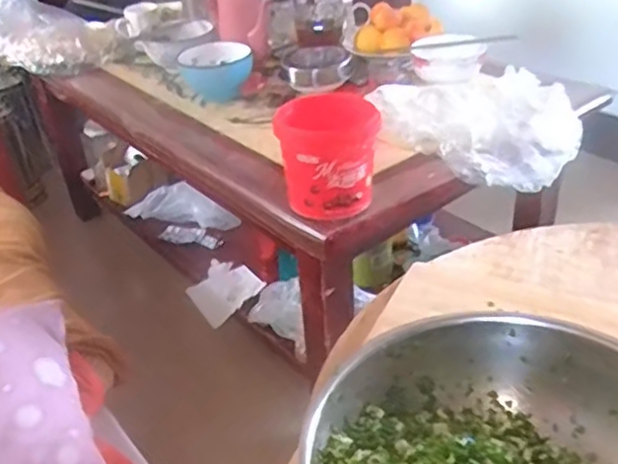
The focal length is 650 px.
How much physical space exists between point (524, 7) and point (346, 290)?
1779mm

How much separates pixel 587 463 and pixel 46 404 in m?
0.515

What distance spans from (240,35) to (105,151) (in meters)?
0.530

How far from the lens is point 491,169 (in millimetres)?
915

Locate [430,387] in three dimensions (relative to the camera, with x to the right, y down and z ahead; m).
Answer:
(0.103, 0.133, 0.563)

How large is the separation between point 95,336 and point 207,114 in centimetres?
48.9

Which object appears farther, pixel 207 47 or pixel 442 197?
pixel 207 47

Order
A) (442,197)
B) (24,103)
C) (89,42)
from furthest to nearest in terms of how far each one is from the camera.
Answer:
(24,103) → (89,42) → (442,197)

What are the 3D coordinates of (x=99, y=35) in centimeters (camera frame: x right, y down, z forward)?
(-48.9, -45.8, 151.2)

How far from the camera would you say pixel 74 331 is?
2.843ft

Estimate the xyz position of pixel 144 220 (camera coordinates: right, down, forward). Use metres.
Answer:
(-0.402, -0.028, 1.583)

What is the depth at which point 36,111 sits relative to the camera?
75.62 inches

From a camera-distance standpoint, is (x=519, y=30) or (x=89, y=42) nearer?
(x=89, y=42)

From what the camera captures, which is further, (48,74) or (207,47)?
(48,74)

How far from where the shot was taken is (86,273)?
1.845m

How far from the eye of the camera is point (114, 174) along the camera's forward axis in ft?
5.275

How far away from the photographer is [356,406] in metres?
0.524

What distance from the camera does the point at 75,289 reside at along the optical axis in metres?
1.861

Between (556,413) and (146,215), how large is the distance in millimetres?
1189

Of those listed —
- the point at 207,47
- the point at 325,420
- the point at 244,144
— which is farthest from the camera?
the point at 207,47

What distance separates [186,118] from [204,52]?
0.713 feet

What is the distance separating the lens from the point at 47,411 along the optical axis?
2.170 ft

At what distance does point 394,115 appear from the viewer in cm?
94.7
